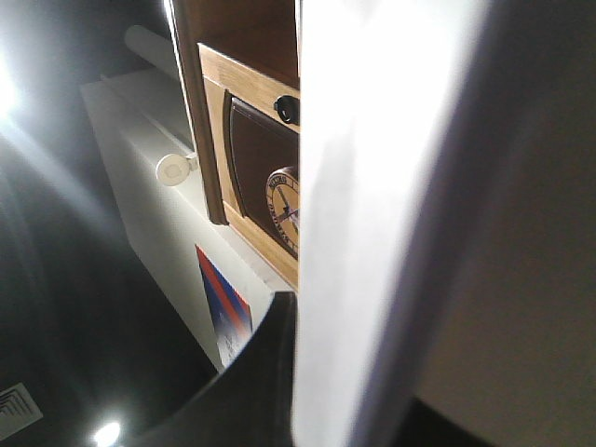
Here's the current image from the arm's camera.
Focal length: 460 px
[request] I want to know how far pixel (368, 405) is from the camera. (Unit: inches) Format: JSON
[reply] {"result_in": 2.7}
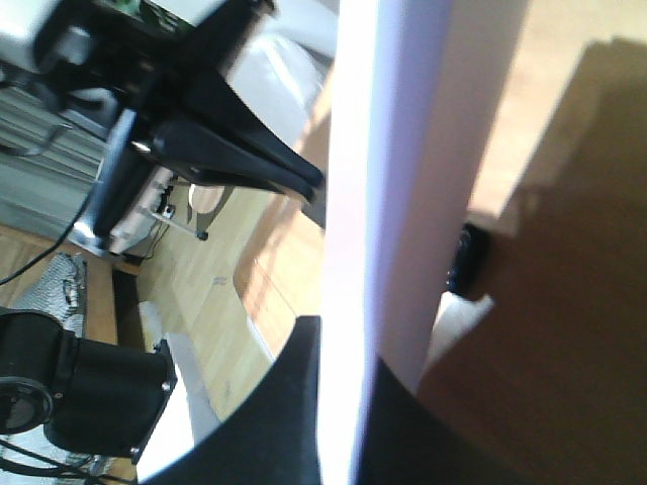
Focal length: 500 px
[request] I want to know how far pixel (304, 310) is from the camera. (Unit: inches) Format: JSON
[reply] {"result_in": 14.5}
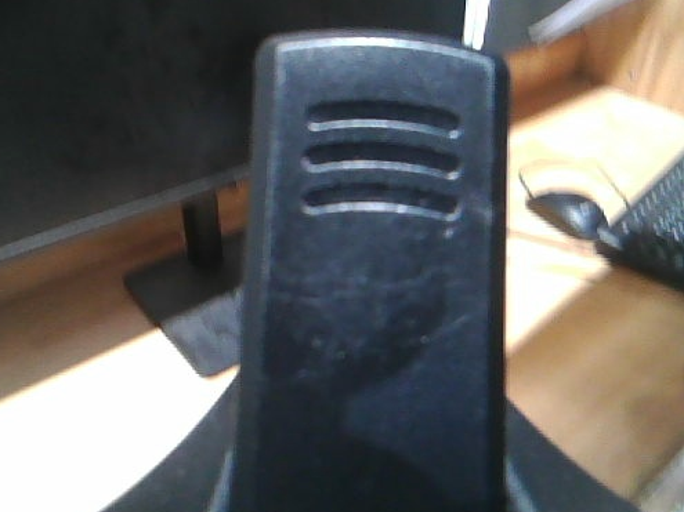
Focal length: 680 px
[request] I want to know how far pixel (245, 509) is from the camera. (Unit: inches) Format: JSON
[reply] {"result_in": 2.8}
